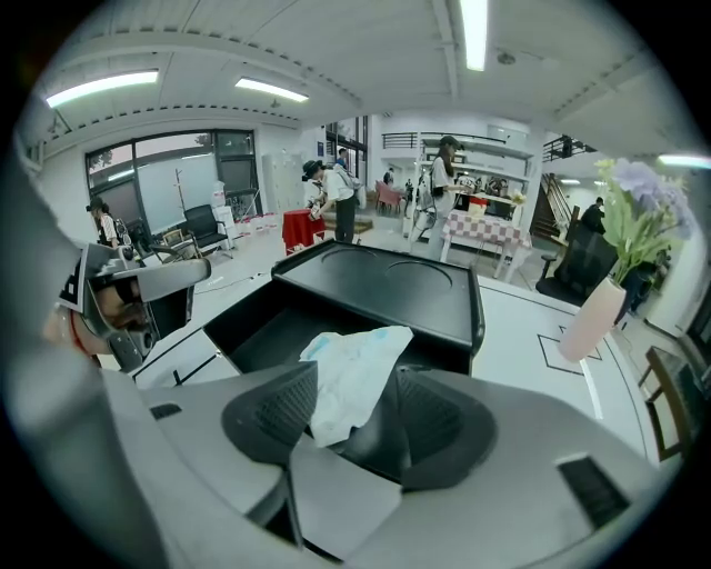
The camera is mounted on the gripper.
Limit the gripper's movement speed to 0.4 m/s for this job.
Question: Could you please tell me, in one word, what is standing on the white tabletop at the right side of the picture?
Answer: Vase

Question: depth of point 448,169
Report lengths in m. Roughly is fine.
Answer: That's 1.4 m.

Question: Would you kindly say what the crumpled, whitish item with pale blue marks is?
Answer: It looks like a crumpled piece of thin plastic or a wrapper.

Question: Need the closer of point 466,363 and point 237,208 to the camera.
Answer: Point 466,363 is closer to the camera.

Question: How far is the raised lid at 378,279 from me, looking through this camera in m? Roughly is fine.
Answer: 0.2 m from the camera.

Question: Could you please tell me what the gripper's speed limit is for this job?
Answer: The gripper's speed limit is 0.4 m/s.

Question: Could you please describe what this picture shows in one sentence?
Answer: A gripper holds something over an open black container on a white table, in a bright room with several people, chairs and other tables in the background.

